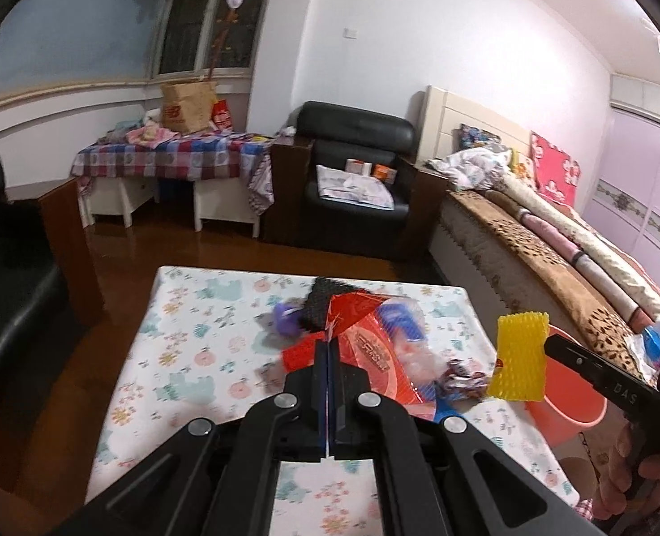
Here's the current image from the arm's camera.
Q: Compute the depth of the spot at column 336, row 43 in camera coordinates.
A: roughly 1.44 metres
Q: Based on this photo, what's the distance between the spot at column 105, row 267 and the spot at column 531, row 121?
A: roughly 3.19 metres
Q: Work out how far the spot at column 197, row 238 is from the spot at column 545, row 272.
A: roughly 1.61 metres
Q: What depth does the camera see the spot at column 545, row 272 at?
A: roughly 0.68 metres
Q: How far into the scene is the spot at column 531, row 121, counting from the camera?
A: roughly 1.64 metres
Q: How far into the scene is the spot at column 105, row 267, counting from the camera?
A: roughly 1.06 metres
